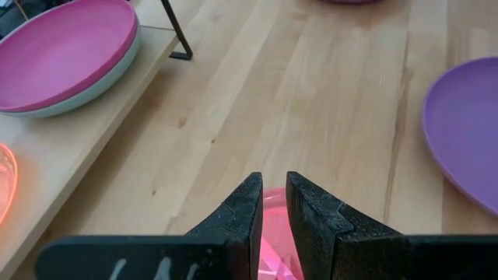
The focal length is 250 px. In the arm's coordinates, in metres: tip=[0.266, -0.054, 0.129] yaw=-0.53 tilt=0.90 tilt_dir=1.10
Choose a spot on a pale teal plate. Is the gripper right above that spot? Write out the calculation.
Pale teal plate: at (97, 89)
Where the gripper would land: (275, 242)
Offset right in the image ≈ -0.174 m
Offset up in the image ≈ 0.140 m
Image right, in the arm's axes = (cos(yaw), sin(yaw)) = (cos(-0.53), sin(-0.53)) = (0.863, -0.506)
Image up, in the arm's axes = (-sin(yaw), cos(yaw)) = (0.506, 0.863)
Move = offset right * image right + offset up * image up = -0.174 * (0.863, -0.506) + 0.140 * (0.506, 0.863) = (-0.079, 0.209) m
New position = tip + move = (0.266, -0.054) + (-0.079, 0.209) = (0.187, 0.155) m
Distance to move = sqrt((-0.079)^2 + 0.209^2) = 0.223 m
Lined up (within 0.02 m)? 0.223 >= 0.02, so no
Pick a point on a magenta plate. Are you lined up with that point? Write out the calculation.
Magenta plate: at (63, 50)
Where the gripper would land: (275, 242)
Offset right in the image ≈ -0.261 m
Offset up in the image ≈ 0.230 m
Image right, in the arm's axes = (cos(yaw), sin(yaw)) = (cos(-0.53), sin(-0.53)) = (0.863, -0.506)
Image up, in the arm's axes = (-sin(yaw), cos(yaw)) = (0.506, 0.863)
Move = offset right * image right + offset up * image up = -0.261 * (0.863, -0.506) + 0.230 * (0.506, 0.863) = (-0.109, 0.331) m
New position = tip + move = (0.266, -0.054) + (-0.109, 0.331) = (0.157, 0.277) m
Distance to move = sqrt((-0.109)^2 + 0.331^2) = 0.348 m
Lined up (within 0.02 m)? 0.348 >= 0.02, so no
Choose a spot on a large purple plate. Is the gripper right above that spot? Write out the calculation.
Large purple plate: at (461, 104)
Where the gripper would land: (275, 242)
Offset right in the image ≈ 0.204 m
Offset up in the image ≈ 0.130 m
Image right, in the arm's axes = (cos(yaw), sin(yaw)) = (cos(-0.53), sin(-0.53)) = (0.863, -0.506)
Image up, in the arm's axes = (-sin(yaw), cos(yaw)) = (0.506, 0.863)
Move = offset right * image right + offset up * image up = 0.204 * (0.863, -0.506) + 0.130 * (0.506, 0.863) = (0.242, 0.009) m
New position = tip + move = (0.266, -0.054) + (0.242, 0.009) = (0.508, -0.045) m
Distance to move = sqrt(0.242^2 + 0.009^2) = 0.242 m
Lined up (within 0.02 m)? 0.242 >= 0.02, so no
